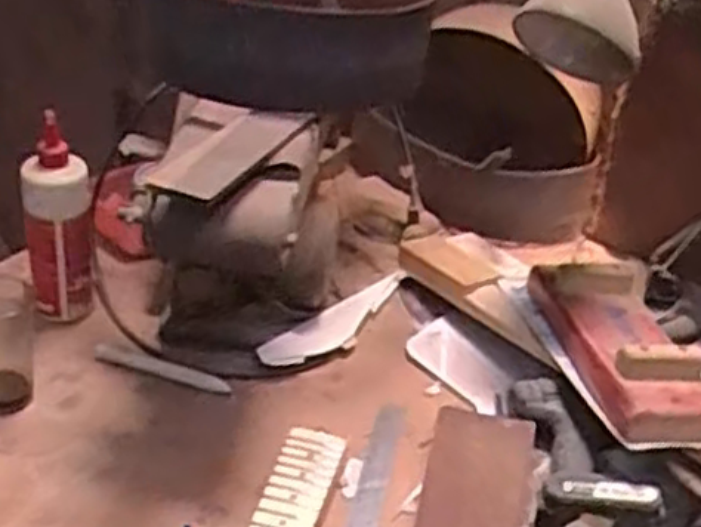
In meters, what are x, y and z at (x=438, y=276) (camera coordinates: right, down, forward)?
(0.105, 0.015, 1.193)

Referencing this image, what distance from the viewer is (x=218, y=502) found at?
900 mm

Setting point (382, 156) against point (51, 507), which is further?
point (382, 156)

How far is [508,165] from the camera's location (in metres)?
1.262

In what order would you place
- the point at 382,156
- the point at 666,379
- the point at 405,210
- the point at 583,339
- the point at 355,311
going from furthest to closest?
the point at 382,156, the point at 405,210, the point at 355,311, the point at 583,339, the point at 666,379

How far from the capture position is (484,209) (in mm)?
1287

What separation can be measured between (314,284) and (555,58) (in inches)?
13.48

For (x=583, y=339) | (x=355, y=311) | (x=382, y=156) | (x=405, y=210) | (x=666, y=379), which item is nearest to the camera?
(x=666, y=379)

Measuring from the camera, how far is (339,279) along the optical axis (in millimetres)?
1174

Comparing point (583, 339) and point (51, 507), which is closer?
point (51, 507)

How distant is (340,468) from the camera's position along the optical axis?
93.2 cm

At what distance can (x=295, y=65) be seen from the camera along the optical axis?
0.977 meters

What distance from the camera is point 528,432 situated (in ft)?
3.189

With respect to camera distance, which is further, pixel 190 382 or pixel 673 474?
pixel 190 382

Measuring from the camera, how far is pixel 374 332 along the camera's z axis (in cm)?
110.8

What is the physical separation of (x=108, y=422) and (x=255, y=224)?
275 mm

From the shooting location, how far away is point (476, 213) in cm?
129.1

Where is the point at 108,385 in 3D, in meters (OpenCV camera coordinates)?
(-0.247, 0.125, 1.019)

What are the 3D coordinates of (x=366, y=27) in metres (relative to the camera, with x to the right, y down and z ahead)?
(0.015, -0.226, 0.954)

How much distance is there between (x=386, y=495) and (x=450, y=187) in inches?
19.02

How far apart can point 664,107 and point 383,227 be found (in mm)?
373

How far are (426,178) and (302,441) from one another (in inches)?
17.97

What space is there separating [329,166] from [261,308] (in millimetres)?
355
